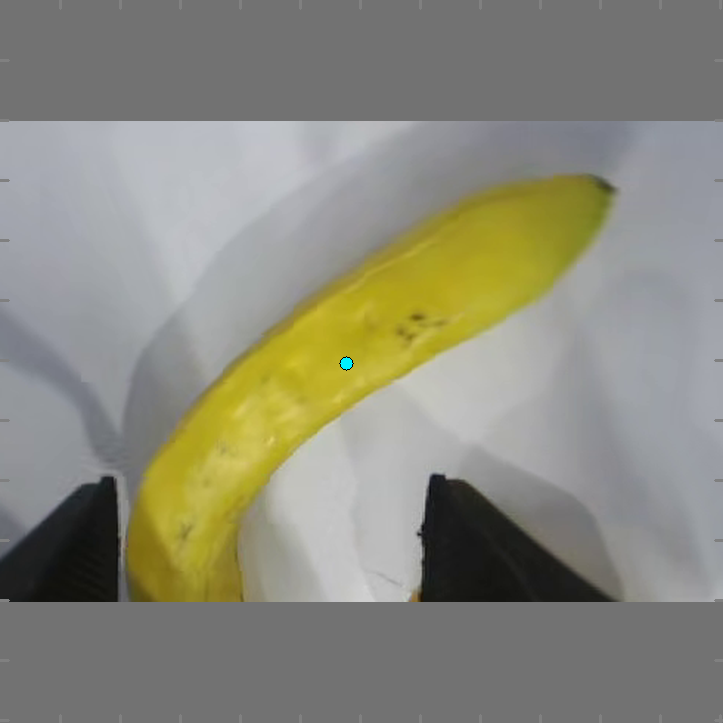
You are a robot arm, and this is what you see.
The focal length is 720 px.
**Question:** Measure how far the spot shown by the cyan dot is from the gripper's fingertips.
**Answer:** about 75 mm

